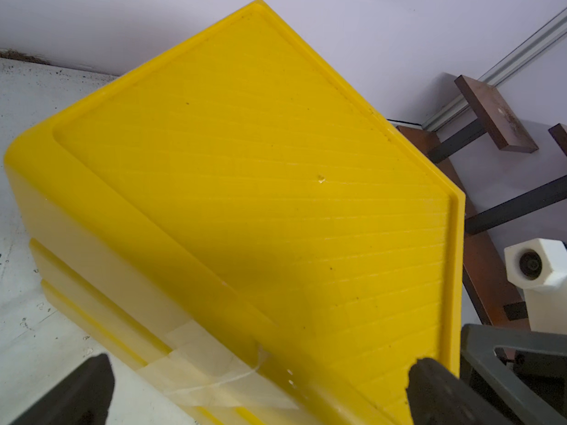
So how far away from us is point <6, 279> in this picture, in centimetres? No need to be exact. 25 centimetres, roughly.
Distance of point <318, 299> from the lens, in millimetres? The depth is 136 millimetres.
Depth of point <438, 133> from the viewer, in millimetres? Maybe 775 millimetres.
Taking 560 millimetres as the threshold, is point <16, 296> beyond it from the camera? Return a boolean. False
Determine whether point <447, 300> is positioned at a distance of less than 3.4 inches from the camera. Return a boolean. False
